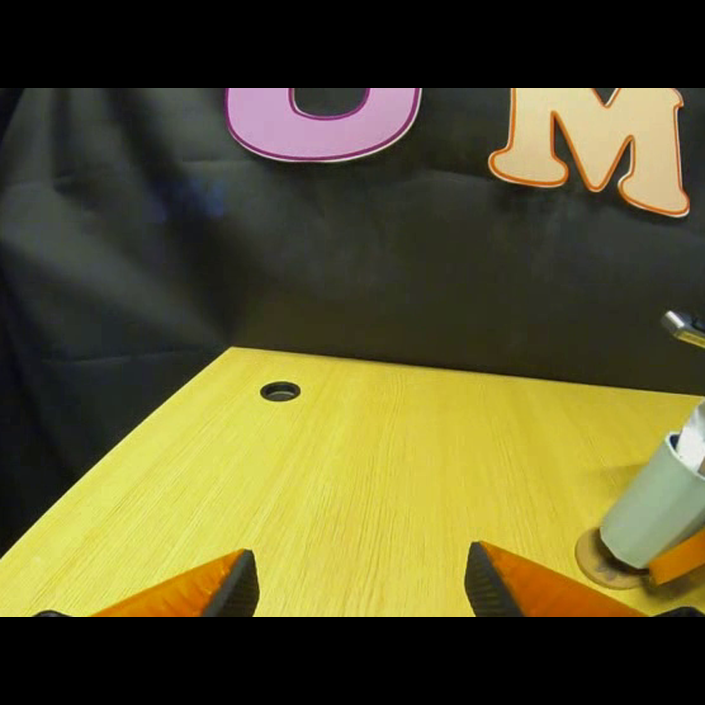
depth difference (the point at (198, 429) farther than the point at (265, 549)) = 15.2 cm.
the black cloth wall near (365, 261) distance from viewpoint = 54.7 cm.
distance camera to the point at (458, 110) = 43.0 cm.
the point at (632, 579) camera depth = 23.0 cm.
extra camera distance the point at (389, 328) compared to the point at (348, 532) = 28.7 cm.
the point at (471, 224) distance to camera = 50.6 cm.
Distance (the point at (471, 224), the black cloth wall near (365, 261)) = 15.5 cm.
